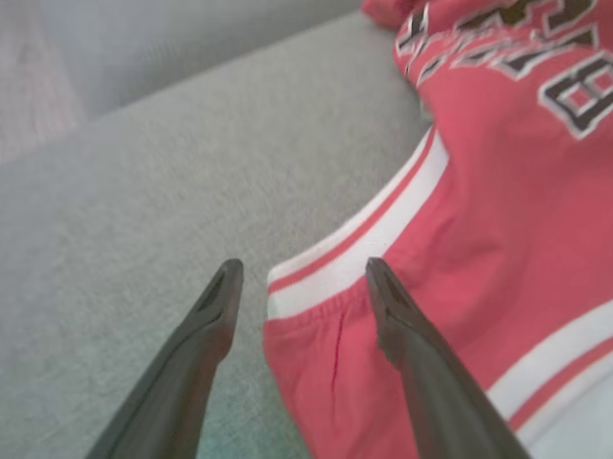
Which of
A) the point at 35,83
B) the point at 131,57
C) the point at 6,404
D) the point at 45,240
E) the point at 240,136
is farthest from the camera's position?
the point at 35,83

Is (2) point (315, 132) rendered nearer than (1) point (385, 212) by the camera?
No

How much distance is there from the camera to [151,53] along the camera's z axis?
1.140 feet

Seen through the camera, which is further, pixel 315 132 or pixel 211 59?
pixel 211 59

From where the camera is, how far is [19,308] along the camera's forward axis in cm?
13.4

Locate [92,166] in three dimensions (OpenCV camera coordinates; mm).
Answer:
(-136, -40, 195)

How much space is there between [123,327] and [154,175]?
0.306ft

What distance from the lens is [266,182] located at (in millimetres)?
173

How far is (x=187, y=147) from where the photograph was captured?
0.198 metres

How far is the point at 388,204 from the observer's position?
0.439ft

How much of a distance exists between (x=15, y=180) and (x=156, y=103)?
0.107 m

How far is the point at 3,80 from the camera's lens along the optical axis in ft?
3.251

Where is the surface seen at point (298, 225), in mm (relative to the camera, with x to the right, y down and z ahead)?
(-4, -2, 153)

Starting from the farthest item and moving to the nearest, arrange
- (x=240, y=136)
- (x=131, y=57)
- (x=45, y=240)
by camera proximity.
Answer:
1. (x=131, y=57)
2. (x=240, y=136)
3. (x=45, y=240)

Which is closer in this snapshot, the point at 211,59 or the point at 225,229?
the point at 225,229

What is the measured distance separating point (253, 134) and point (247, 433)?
0.540 ft

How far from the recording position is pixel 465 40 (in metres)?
0.171

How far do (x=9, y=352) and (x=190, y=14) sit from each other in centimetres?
39.9

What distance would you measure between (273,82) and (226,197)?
0.118m

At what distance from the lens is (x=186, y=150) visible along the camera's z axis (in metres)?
0.197

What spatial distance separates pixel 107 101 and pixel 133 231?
28.3 cm

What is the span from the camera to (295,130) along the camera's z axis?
200mm

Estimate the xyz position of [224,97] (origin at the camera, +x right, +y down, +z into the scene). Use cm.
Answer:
(-6.0, -9.6, 23.0)
